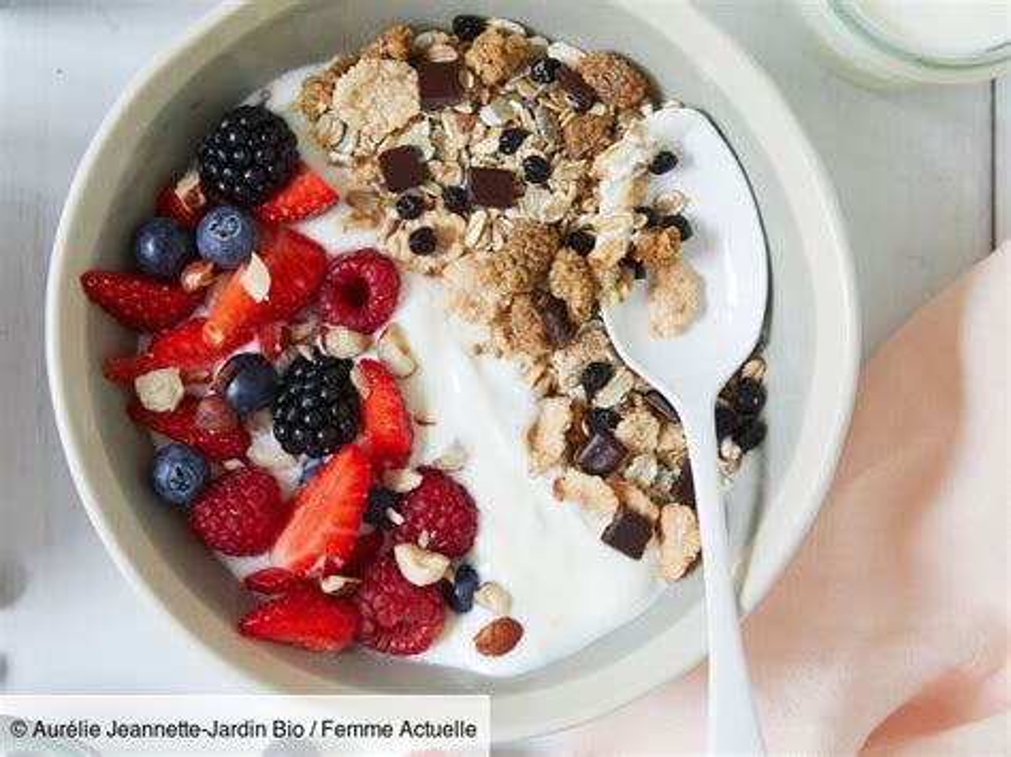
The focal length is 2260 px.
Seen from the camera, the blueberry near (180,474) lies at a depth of 45.0 cm.
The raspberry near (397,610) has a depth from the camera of 45.3 cm.
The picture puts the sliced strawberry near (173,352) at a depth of 45.4 cm.
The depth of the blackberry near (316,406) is 44.6 cm.
